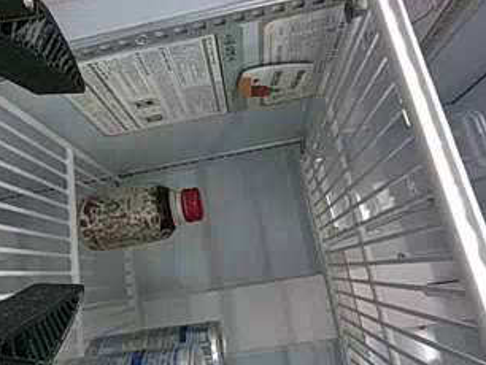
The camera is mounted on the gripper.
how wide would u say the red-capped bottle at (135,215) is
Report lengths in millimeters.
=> ~57 millimeters
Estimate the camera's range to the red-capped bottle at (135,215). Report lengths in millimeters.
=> ~354 millimeters
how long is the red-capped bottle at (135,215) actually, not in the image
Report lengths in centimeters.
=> ~12.9 centimeters
